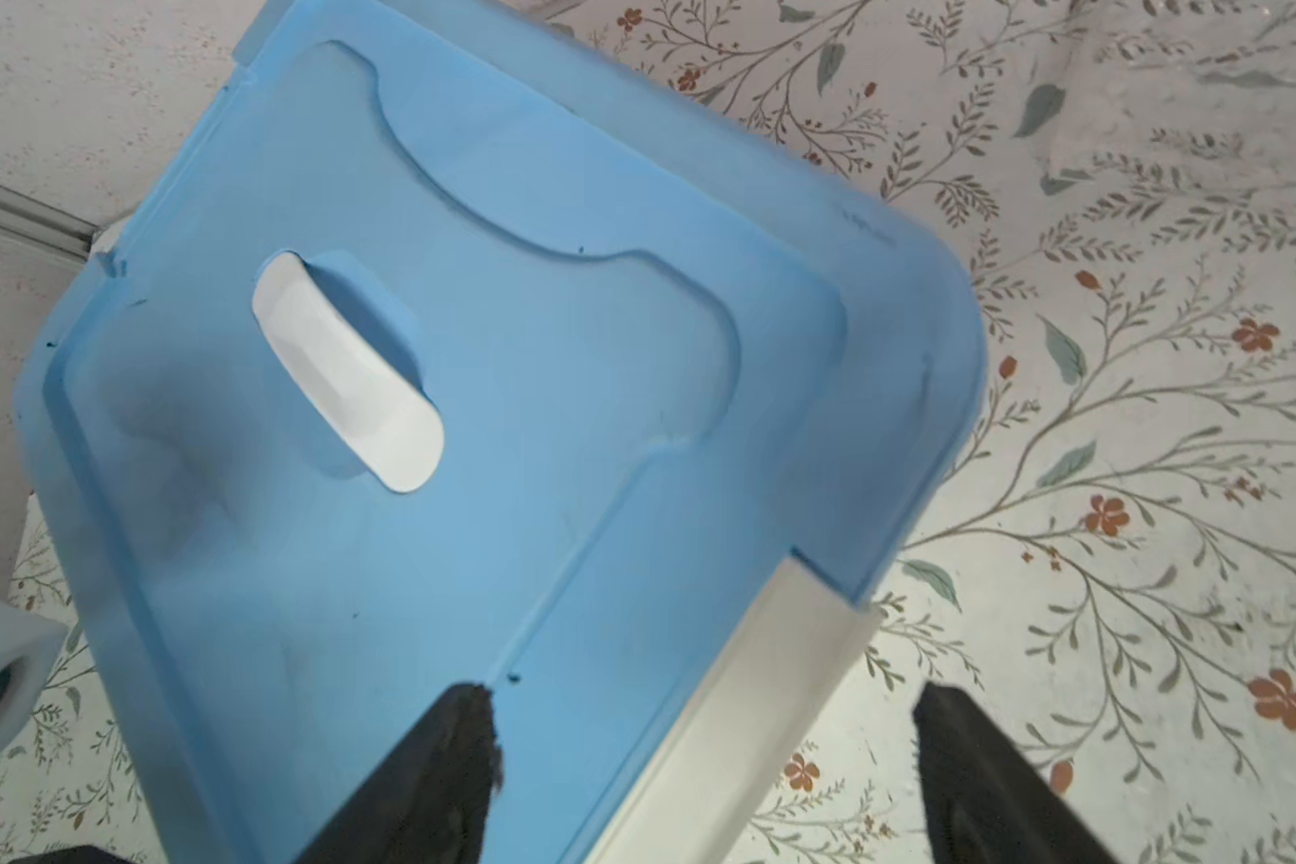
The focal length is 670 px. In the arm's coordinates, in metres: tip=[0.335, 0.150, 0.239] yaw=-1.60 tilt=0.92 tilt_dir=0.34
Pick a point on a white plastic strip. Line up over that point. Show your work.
White plastic strip: pixel (774, 674)
Spot straight below the gripper: (807, 690)
Gap right in the picture ≈ -0.006 m
Gap up in the picture ≈ 0.003 m
Picture right, in the arm's axes = (cos(yaw), sin(yaw)) = (cos(-1.60), sin(-1.60)) = (-0.029, -1.000)
Picture up, in the arm's axes = (-sin(yaw), cos(yaw)) = (1.000, -0.029)
Move = gap right * picture right + gap up * picture up = -0.006 * (-0.029, -1.000) + 0.003 * (1.000, -0.029) = (0.003, 0.006) m
New position = tip + move = (0.335, 0.150) + (0.003, 0.006) = (0.338, 0.156) m
Length of the move = sqrt(0.003^2 + 0.006^2) = 0.007 m
Lined up to begin with (within 0.02 m)? 0.007 < 0.02, so yes
